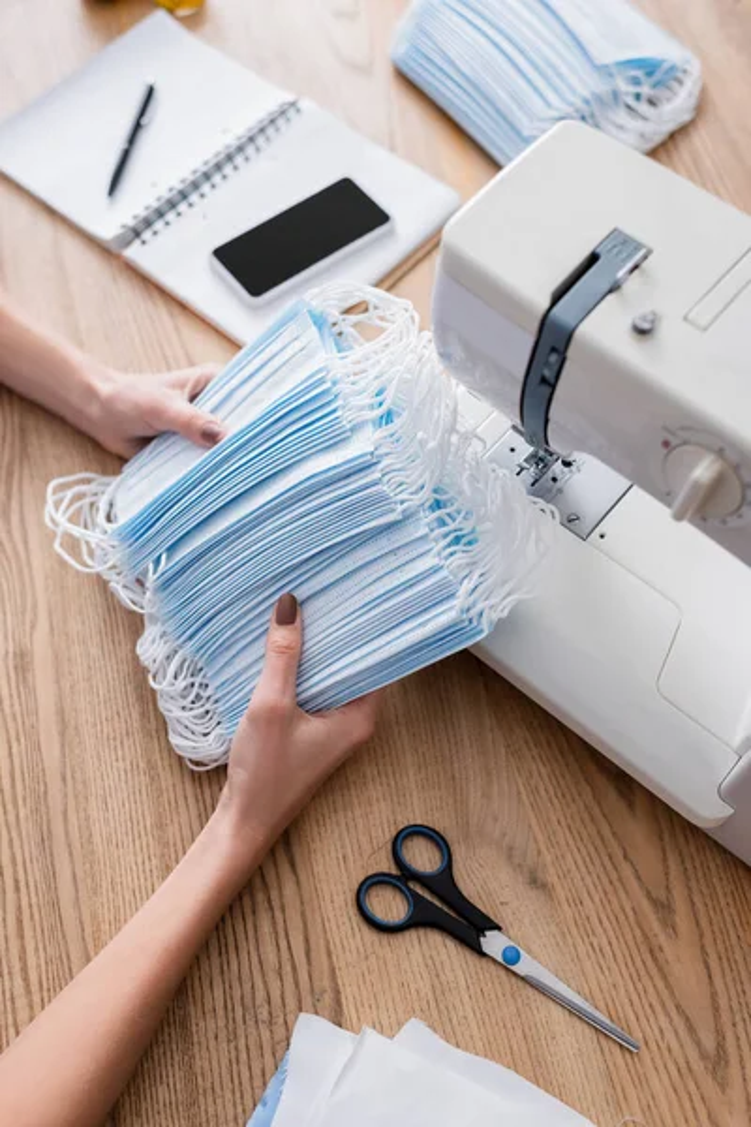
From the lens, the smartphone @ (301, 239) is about 46.7 in away.
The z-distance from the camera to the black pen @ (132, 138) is 49.1 in.
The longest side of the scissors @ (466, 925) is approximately 7.4 in.
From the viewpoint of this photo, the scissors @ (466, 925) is 38.8 in away.
